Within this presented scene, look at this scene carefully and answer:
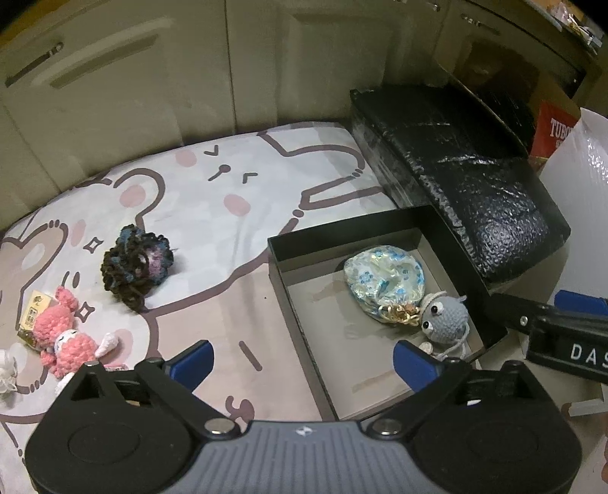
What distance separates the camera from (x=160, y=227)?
340mm

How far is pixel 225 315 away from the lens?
0.957 ft

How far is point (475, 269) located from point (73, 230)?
0.551m

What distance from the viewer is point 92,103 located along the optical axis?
0.862 feet

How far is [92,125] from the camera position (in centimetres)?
29.5

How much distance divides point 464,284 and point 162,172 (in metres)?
0.445

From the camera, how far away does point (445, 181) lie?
30.5 centimetres

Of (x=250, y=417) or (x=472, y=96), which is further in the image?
(x=472, y=96)

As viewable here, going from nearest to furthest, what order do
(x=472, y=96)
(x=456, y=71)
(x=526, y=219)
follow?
1. (x=526, y=219)
2. (x=472, y=96)
3. (x=456, y=71)

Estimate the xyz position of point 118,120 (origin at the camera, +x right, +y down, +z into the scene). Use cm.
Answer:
(-27.9, -23.8, 31.2)

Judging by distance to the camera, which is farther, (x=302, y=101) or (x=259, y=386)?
(x=302, y=101)

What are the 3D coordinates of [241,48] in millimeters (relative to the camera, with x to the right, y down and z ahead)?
(-85, -314, 289)

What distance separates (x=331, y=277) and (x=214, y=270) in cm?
13.3

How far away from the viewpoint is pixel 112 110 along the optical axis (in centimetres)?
29.2

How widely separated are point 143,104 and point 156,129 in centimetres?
5.3

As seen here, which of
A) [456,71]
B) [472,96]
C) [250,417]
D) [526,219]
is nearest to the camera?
[250,417]

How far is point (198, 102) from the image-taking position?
13.73 inches

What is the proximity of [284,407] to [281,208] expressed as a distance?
24.1 cm

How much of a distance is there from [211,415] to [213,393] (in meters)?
0.214

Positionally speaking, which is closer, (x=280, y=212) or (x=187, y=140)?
(x=280, y=212)

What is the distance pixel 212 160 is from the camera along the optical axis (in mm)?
394

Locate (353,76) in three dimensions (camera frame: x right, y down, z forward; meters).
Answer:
(0.082, -0.333, 0.380)

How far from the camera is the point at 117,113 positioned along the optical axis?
300 millimetres
